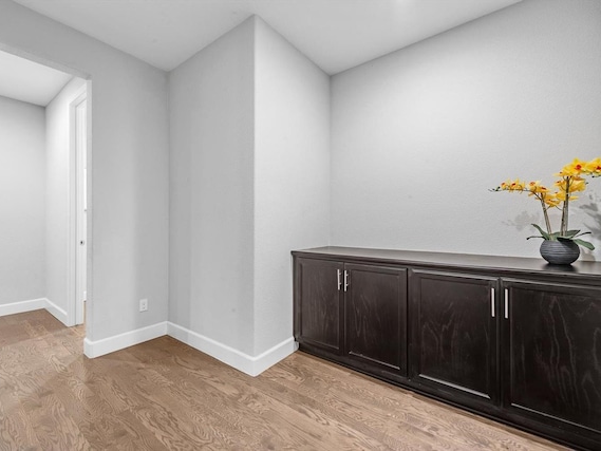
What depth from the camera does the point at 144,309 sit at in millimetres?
2773

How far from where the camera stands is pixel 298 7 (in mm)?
2075

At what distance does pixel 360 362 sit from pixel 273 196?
1.38m

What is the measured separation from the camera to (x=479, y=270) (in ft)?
5.41

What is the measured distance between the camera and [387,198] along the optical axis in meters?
2.62

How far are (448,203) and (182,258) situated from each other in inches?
93.2

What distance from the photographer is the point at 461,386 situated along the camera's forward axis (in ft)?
5.59

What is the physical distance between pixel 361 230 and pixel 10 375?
290 cm

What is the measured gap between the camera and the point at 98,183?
2.49 meters

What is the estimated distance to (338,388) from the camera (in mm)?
1966

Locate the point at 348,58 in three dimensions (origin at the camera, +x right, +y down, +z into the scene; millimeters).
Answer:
(435, -1518, 2695)

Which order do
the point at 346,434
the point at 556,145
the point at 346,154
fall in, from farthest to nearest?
1. the point at 346,154
2. the point at 556,145
3. the point at 346,434

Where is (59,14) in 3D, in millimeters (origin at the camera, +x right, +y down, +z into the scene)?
(-1716, -1507, 2147)

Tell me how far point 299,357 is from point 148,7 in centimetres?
281

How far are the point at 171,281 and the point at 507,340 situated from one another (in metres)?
2.73

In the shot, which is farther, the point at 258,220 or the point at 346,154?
the point at 346,154

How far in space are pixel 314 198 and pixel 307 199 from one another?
0.35 ft

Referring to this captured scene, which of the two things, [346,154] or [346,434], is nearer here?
[346,434]

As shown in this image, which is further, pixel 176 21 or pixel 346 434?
pixel 176 21

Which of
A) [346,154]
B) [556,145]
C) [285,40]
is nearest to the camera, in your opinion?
[556,145]

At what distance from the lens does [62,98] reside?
336 cm

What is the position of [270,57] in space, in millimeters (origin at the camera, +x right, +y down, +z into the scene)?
(-225, -1291, 2286)

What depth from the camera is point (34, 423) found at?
5.38 ft
